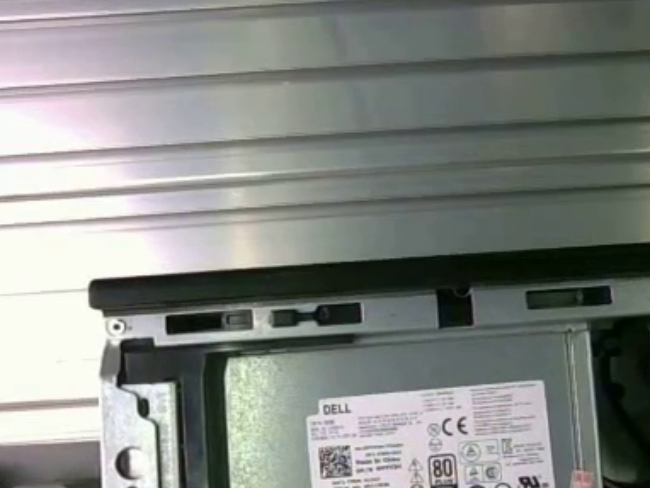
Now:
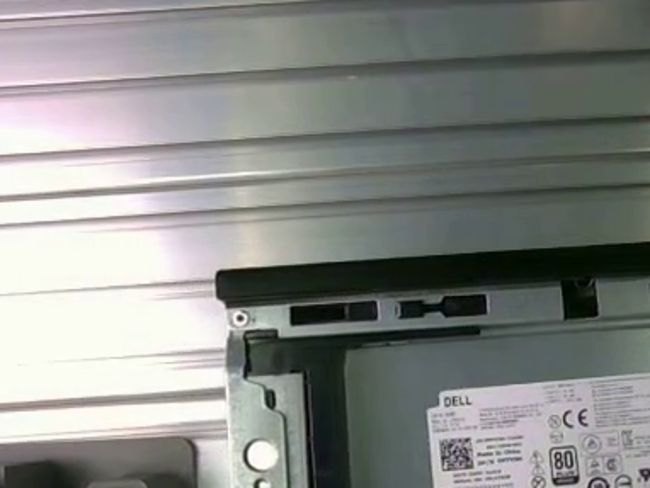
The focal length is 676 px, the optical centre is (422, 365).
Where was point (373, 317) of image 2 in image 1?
[248, 325]
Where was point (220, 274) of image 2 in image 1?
[94, 283]
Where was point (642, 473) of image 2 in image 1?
[521, 481]
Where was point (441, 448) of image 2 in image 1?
[320, 455]
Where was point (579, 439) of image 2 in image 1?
[458, 447]
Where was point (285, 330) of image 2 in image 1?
[160, 339]
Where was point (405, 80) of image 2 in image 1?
[338, 86]
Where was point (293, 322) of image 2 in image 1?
[169, 330]
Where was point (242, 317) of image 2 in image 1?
[118, 325]
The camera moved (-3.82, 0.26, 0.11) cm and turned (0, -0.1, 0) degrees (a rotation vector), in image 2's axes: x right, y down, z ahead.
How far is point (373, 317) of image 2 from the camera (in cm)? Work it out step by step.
Same point in image 1: (248, 325)
Lens distortion: small
Without the rotation = (248, 325) rotated by (0, 0.1, 0) degrees = (249, 325)
Disparity in x = 249 - 373 = -124 px
Pixels from centre = 249 - 422 = -173 px
Depth = (focal length * move right - pixels from centre * move ahead) / disparity = (676 * (-3.82) - (-173) * 0.11) / (-124) = (-2582.32 - (-19.03)) / (-124) = -2563.29 / (-124) = 20.7 cm
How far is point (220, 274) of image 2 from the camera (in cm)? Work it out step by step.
Same point in image 1: (94, 283)
Lens distortion: small
Without the rotation = (94, 283) rotated by (0, 0.1, 0) degrees = (95, 283)
Disparity in x = 95 - 220 = -125 px
Pixels from centre = 95 - 422 = -327 px
Depth = (focal length * move right - pixels from centre * move ahead) / disparity = (676 * (-3.82) - (-327) * 0.11) / (-125) = (-2582.32 - (-35.97)) / (-125) = -2546.35 / (-125) = 20.4 cm
